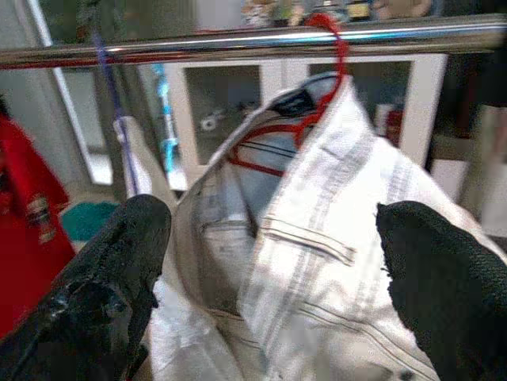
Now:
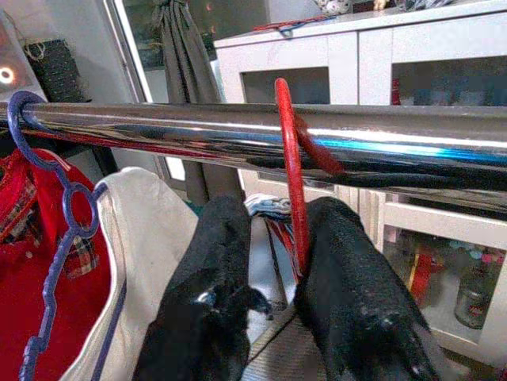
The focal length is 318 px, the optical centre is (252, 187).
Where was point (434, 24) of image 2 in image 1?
hidden
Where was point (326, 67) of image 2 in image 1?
[258, 66]
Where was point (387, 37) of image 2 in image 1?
hidden
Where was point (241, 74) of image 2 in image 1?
[184, 69]
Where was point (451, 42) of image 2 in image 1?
hidden
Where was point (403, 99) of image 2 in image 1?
hidden
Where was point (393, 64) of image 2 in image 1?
[310, 64]
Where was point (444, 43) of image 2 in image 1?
hidden
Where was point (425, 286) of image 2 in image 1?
hidden
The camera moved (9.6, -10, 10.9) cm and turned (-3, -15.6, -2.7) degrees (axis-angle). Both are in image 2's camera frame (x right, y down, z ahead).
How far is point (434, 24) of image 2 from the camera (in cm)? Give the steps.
In image 1: hidden, so can't triangulate
Depth by eye ≈ 50.5 cm
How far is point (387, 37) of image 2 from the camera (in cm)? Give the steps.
In image 1: hidden, so can't triangulate
Depth by eye ≈ 55.3 cm
